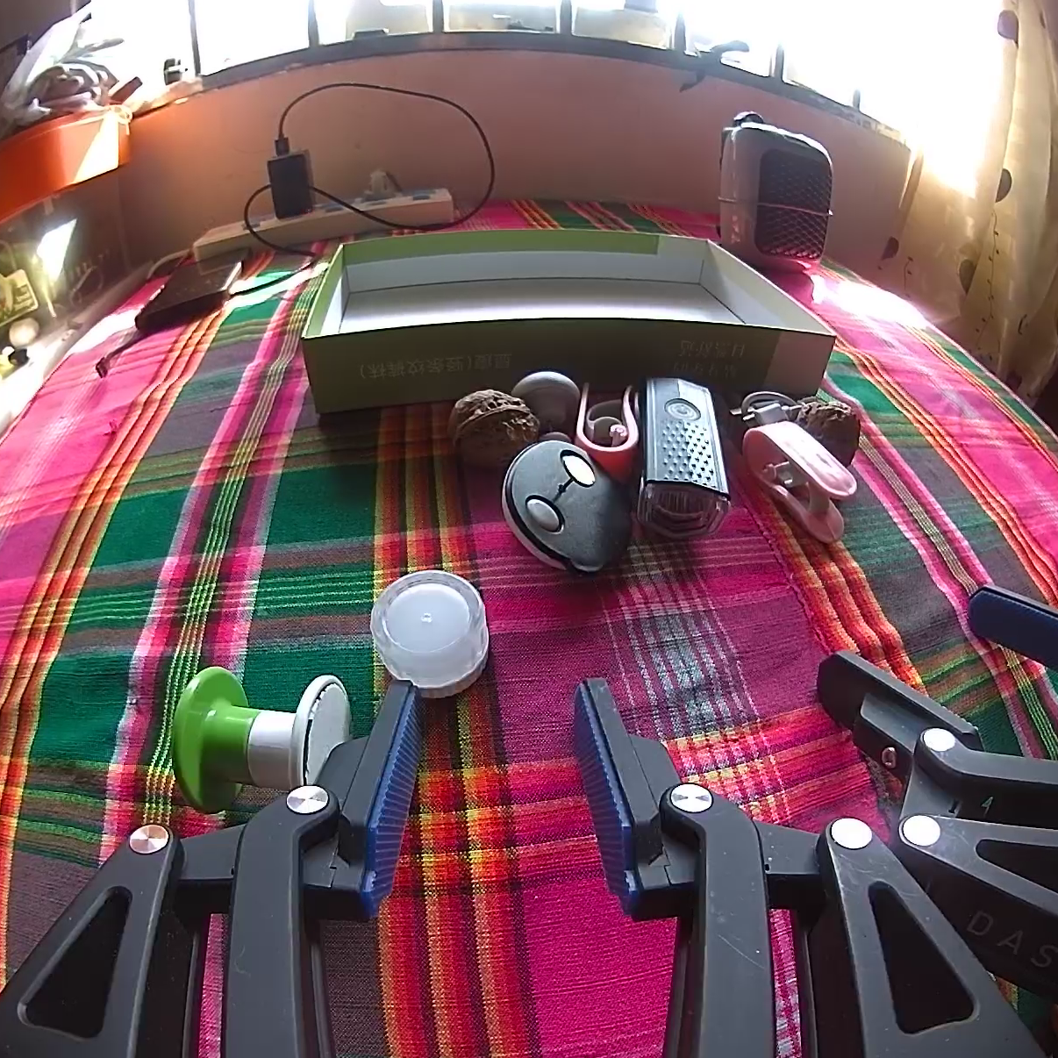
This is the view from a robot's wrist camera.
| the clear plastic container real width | 2.6 cm |
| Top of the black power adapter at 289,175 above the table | 8.7 cm |
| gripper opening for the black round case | 4.0 cm |
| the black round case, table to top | 2.3 cm |
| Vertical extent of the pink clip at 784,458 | 2.3 cm |
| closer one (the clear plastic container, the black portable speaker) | The clear plastic container |
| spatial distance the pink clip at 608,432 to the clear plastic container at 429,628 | 9.9 cm |
